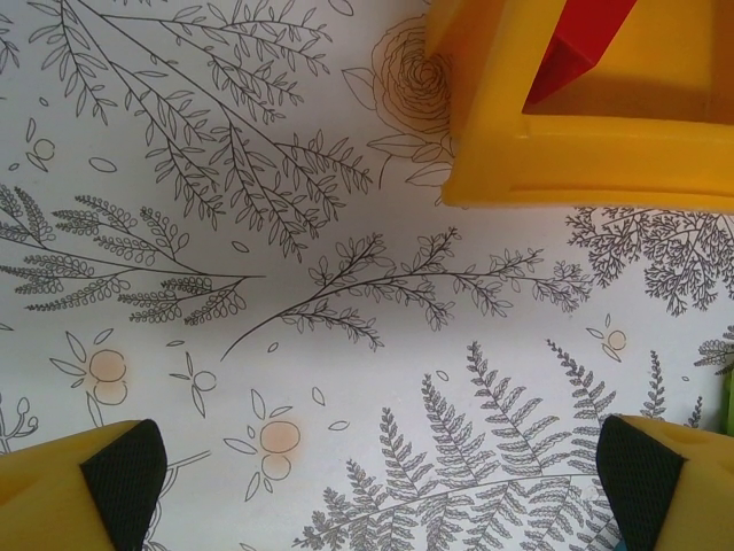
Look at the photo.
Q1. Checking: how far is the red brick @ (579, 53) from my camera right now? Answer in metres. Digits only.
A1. 0.121

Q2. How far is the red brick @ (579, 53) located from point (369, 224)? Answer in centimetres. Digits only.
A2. 7.7

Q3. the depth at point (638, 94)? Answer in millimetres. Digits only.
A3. 160

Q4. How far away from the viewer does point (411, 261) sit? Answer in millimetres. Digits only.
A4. 151

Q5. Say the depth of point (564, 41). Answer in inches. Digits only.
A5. 4.7

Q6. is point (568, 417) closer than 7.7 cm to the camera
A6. no

